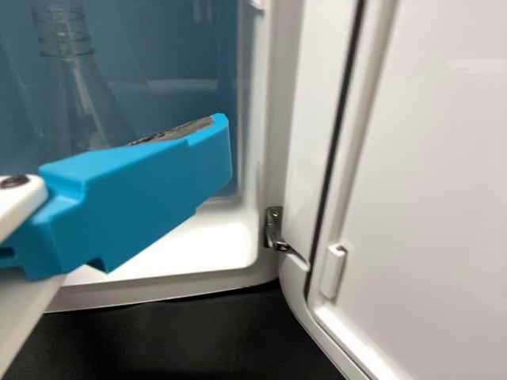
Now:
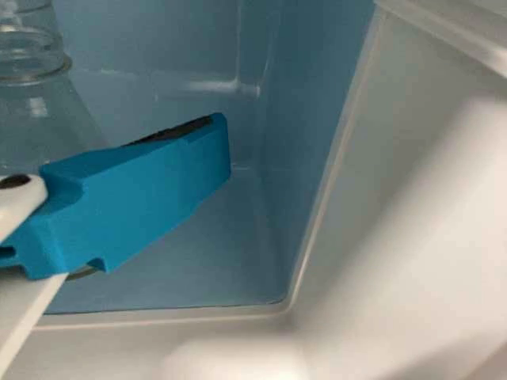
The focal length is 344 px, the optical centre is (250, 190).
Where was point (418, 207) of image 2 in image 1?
[255, 77]
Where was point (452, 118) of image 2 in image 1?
[254, 32]
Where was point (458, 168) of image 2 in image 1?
[257, 50]
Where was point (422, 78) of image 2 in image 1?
[249, 22]
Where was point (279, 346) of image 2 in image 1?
[230, 213]
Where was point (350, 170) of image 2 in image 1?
[244, 83]
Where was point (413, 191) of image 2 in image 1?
[253, 72]
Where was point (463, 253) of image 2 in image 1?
[260, 82]
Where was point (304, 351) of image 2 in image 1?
[244, 211]
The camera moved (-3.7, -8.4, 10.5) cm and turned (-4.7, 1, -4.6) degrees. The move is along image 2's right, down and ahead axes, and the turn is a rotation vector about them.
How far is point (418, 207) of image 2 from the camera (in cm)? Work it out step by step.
Same point in image 1: (255, 77)
Lens distortion: small
Corrected for the turn = (255, 77) rotated by (4.7, -1, 4.6) degrees = (260, 45)
Parallax in y = 45 - 207 = -162 px
Pixels from centre = 45 - 190 = -145 px
Depth = (focal length * move down - pixels from centre * move ahead) / parallax = (344 * (-8.4) - (-145) * 10.5) / (-162) = (-2889.6 - (-1522.5)) / (-162) = -1367.1 / (-162) = 8.4 cm
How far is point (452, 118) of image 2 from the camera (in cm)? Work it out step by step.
Same point in image 1: (254, 32)
Lens distortion: small
Corrected for the turn = (254, 32) rotated by (4.7, -1, 4.6) degrees = (262, -3)
Parallax in x = 262 - 452 = -190 px
Pixels from centre = 262 - 250 = 12 px
Depth = (focal length * move right - pixels from centre * move ahead) / parallax = (344 * (-3.7) - 12 * 10.5) / (-190) = (-1272.8 - 126) / (-190) = -1398.8 / (-190) = 7.4 cm
